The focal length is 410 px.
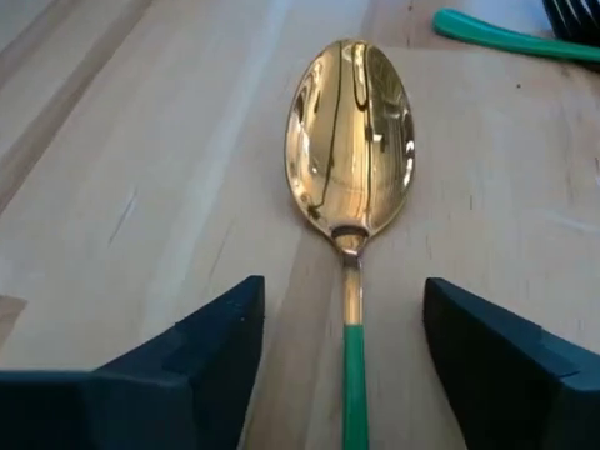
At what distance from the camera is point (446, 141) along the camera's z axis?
143 millimetres

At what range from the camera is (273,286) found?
11.7 cm

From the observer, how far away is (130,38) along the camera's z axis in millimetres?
194

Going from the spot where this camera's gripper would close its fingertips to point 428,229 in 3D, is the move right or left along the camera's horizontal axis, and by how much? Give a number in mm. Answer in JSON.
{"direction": "right", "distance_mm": 27}

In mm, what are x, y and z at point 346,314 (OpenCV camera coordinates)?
(13, 24, 109)

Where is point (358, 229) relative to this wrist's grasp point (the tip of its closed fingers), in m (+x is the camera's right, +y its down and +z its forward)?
(0.005, -0.019, 0.009)

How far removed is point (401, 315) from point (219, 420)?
60mm

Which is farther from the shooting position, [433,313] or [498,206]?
[498,206]

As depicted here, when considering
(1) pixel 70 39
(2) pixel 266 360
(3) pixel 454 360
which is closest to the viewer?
(3) pixel 454 360

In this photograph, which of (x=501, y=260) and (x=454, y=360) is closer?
(x=454, y=360)

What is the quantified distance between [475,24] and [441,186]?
88 mm

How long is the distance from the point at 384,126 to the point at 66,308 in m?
0.108

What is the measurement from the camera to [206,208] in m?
0.134

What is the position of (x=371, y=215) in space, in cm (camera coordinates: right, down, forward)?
(2.1, -0.3, 12.0)

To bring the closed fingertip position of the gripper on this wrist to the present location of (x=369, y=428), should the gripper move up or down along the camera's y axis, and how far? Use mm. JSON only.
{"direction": "down", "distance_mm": 28}

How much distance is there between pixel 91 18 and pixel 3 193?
0.112 metres

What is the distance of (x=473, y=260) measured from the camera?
11.7cm

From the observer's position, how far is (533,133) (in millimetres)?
142

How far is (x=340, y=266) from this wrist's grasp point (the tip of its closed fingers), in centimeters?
1.2

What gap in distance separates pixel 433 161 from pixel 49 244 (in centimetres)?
13.0

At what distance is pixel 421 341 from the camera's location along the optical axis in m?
0.105

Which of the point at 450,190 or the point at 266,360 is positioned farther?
the point at 450,190

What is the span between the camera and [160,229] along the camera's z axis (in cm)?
13.1

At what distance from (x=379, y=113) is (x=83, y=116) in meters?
0.120

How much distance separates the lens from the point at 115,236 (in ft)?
0.428

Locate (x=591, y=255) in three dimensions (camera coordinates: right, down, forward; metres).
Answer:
(0.085, 0.009, 0.115)

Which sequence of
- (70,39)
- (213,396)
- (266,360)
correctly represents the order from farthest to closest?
(70,39), (266,360), (213,396)
